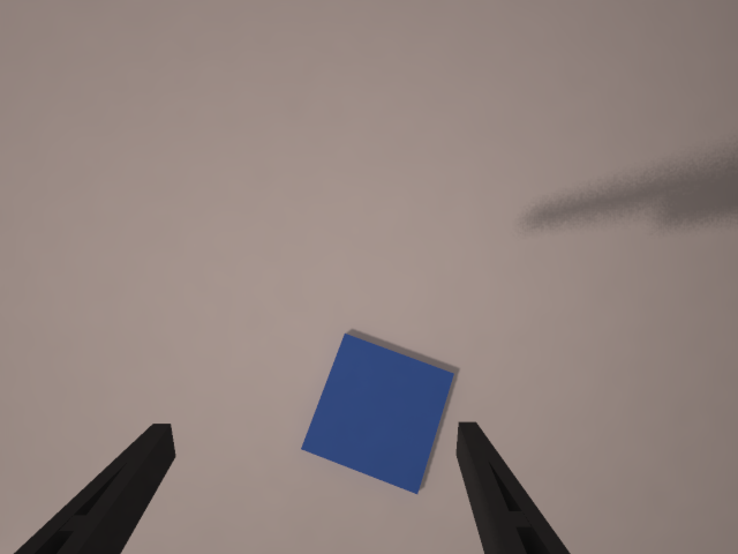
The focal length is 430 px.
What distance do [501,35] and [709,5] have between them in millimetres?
140

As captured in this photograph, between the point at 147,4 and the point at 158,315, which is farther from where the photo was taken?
the point at 147,4

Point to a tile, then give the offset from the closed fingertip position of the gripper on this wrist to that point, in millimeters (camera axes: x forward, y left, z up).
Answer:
(378, 413), offset (109, -16, -29)

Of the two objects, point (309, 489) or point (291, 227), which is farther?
point (291, 227)

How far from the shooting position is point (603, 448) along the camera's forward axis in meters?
0.20

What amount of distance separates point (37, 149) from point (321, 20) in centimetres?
17.7

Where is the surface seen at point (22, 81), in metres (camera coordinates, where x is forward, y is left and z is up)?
(0.244, 0.198, 0.112)

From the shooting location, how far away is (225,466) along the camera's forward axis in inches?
7.72

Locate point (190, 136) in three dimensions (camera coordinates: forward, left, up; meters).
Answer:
(0.238, 0.099, 0.078)

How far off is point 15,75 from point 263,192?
162 mm

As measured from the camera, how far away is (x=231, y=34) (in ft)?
0.84

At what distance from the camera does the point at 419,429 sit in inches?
7.86

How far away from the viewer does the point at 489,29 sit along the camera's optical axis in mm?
263

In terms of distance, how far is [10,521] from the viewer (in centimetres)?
18.8

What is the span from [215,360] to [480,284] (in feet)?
0.45

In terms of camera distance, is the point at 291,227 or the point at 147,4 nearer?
the point at 291,227

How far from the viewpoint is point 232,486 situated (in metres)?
0.19

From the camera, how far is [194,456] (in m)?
0.20
